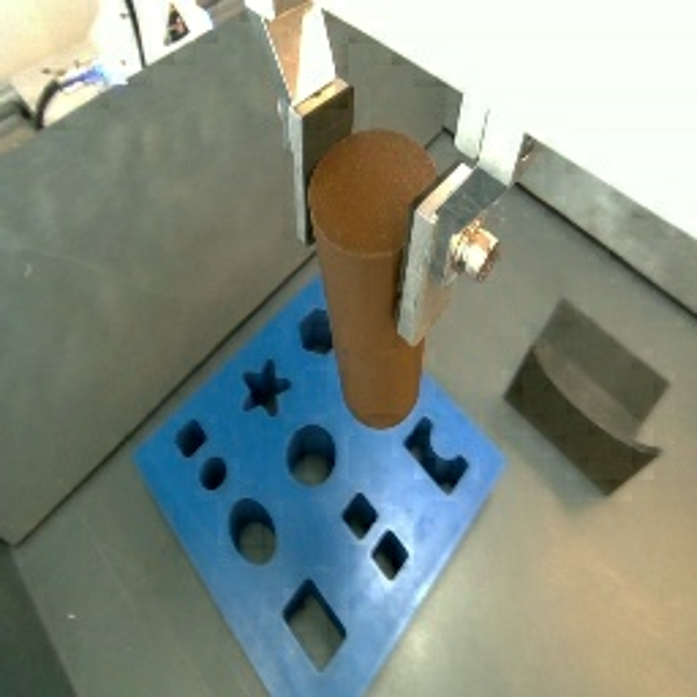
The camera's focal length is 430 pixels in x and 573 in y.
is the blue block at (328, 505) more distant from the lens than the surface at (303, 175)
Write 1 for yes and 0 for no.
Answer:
1
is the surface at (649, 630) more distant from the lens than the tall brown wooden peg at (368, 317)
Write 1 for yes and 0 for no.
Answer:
1
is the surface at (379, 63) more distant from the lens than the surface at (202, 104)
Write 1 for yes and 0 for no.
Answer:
1
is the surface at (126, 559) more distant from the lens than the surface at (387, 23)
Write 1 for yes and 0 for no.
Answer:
1
